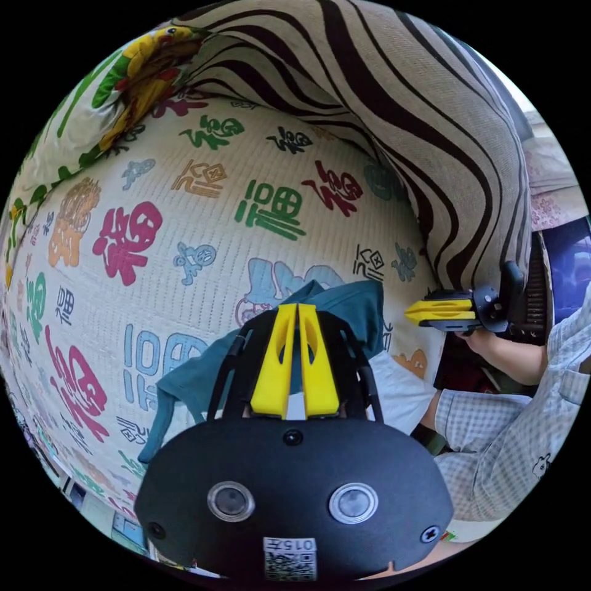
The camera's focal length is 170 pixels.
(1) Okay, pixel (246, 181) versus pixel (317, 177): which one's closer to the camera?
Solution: Pixel (246, 181) is closest.
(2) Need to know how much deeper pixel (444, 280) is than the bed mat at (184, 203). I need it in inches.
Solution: 4.6 inches more distance.
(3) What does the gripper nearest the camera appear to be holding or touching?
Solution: It appears to be touching a dark teal piece of fabric.
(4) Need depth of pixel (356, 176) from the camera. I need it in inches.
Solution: About 11.9 inches.
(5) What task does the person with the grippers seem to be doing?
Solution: Handling or folding clothes
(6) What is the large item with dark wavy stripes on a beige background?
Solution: It is a large piece of fabric, such as a cover or blanket.
